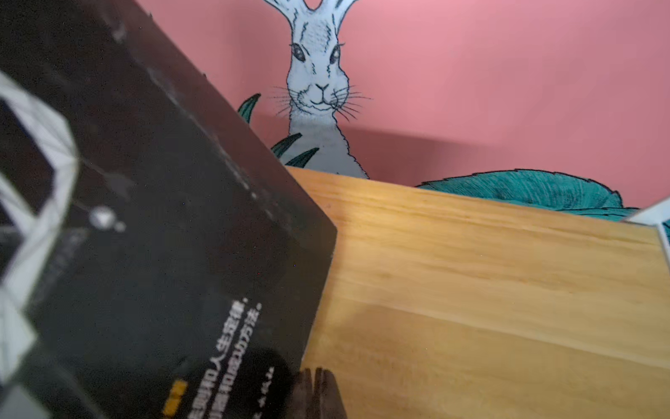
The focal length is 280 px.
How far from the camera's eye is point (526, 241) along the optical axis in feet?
0.434

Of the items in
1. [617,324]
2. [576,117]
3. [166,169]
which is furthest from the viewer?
[576,117]

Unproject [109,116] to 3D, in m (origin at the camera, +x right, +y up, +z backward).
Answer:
(-0.047, 0.018, -0.055)

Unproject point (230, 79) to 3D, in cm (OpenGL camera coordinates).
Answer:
(-11.6, 13.3, -30.8)

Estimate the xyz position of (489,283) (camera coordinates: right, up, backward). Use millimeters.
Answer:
(63, -29, -123)

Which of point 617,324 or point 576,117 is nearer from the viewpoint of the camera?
point 617,324

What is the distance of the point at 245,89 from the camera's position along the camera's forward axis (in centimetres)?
31.6

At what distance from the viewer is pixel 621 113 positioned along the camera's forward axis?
0.277m

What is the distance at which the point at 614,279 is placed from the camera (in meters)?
0.125

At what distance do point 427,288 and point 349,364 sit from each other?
4.3 centimetres

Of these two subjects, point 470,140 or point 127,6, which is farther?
point 470,140

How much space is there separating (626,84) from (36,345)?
37.5 centimetres

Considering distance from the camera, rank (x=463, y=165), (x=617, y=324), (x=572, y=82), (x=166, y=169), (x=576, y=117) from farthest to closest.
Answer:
(x=463, y=165) → (x=576, y=117) → (x=572, y=82) → (x=617, y=324) → (x=166, y=169)

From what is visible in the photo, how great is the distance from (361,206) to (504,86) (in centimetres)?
21.7

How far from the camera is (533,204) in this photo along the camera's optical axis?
15.04 inches

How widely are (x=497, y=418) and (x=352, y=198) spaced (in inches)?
3.76

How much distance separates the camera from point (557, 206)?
37.7cm

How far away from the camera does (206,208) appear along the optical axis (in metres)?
0.068

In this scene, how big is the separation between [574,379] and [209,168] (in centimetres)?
14.0

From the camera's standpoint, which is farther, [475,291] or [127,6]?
[475,291]

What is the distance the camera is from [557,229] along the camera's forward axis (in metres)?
0.135

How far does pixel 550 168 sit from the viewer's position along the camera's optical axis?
0.337 meters

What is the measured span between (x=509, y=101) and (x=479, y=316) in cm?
23.7
